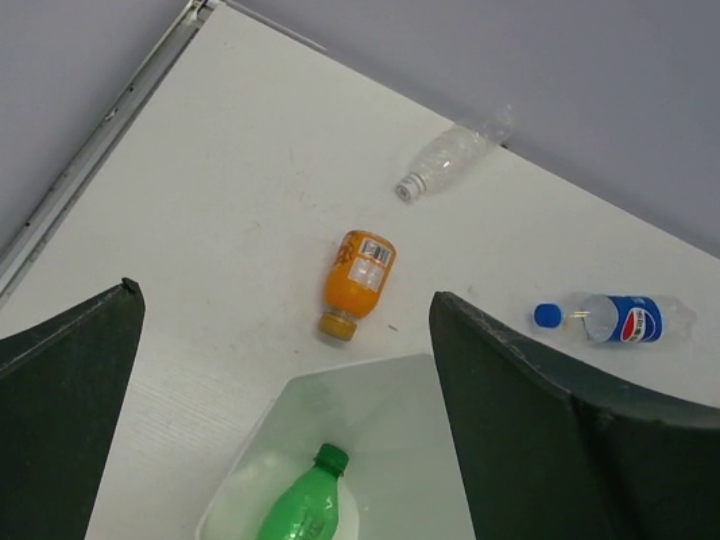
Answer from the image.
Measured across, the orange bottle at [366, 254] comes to 5.9 centimeters.
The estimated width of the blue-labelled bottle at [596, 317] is 5.8 centimeters.
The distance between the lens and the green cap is 49.7 centimeters.
